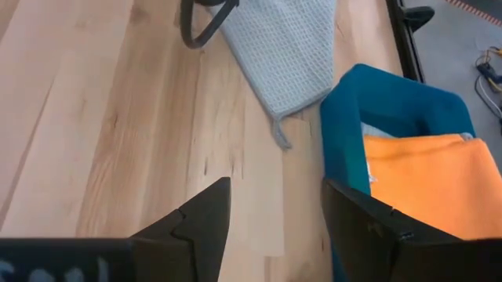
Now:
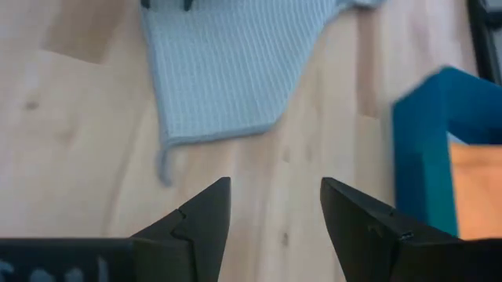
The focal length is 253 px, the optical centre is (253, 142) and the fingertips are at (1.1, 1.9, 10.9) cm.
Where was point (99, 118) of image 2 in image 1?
out of view
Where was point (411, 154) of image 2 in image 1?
[335, 150]
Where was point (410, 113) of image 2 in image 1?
[333, 110]
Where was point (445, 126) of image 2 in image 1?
[359, 119]
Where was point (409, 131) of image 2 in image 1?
[333, 128]
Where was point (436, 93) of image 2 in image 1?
[350, 89]
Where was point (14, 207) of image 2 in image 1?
out of view
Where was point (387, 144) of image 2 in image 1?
[315, 143]
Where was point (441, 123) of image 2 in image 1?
[357, 118]
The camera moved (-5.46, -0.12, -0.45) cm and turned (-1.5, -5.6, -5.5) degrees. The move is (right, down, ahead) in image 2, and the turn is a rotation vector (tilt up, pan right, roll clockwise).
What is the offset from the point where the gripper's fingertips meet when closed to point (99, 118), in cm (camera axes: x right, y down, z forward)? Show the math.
Same point in image 1: out of view, so can't triangulate
Depth ~ 20.5 cm
Right of the camera = (x - centre x) * depth / focal length = (99 - 253) * 20.5 / 253 = -12.5 cm
Down from the camera = (y - centre y) * depth / focal length = (118 - 142) * 20.5 / 253 = -1.9 cm
From the fingertips = (right, down, depth) - fingertips = (-12.5, -1.9, 20.5) - (1.1, 1.9, 10.9) = (-13.6, -3.8, 9.6) cm
Is that point where the fingertips would close? no
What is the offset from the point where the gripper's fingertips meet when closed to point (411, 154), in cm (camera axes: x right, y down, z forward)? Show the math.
Same point in image 1: (335, 150)
Lens distortion: small
With the camera's turn undone = (335, 150) rotated by (1.5, 5.6, 5.5) degrees = (362, 153)
Shift in x = 362 - 411 = -49 px
Pixels from centre = 362 - 253 = 109 px
Depth = (focal length * move right - pixels from centre * move ahead) / shift = (253 * (-5.46) - 109 * (-0.45)) / (-49) = (-1381.38 - (-49.05)) / (-49) = -1332.33 / (-49) = 27.2 cm
Right of the camera ~ 17.2 cm
Down from the camera ~ 1.3 cm
From the fingertips = (right, down, depth) - fingertips = (17.2, 1.3, 27.2) - (1.1, 1.9, 10.9) = (16.1, -0.6, 16.3) cm
Is that point where the fingertips would close? no
